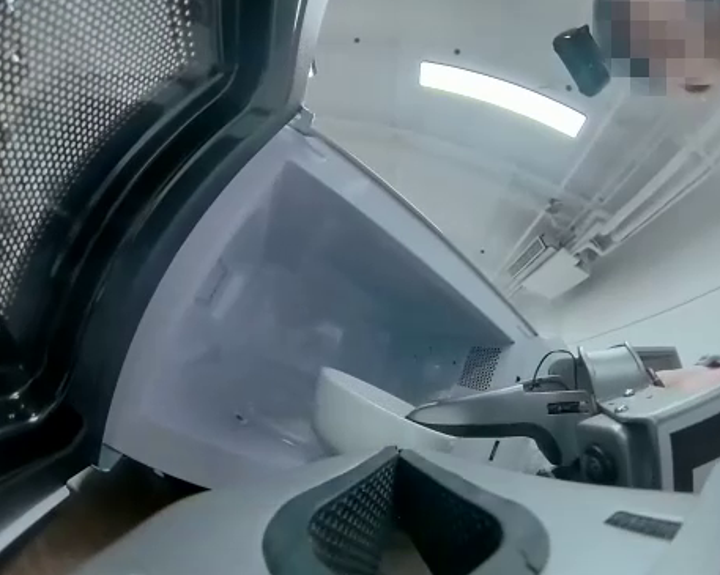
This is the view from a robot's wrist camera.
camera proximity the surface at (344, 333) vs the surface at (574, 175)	surface at (344, 333)
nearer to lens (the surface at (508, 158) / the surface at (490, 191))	surface at (508, 158)
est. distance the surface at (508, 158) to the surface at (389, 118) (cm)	136
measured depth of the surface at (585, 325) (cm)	193
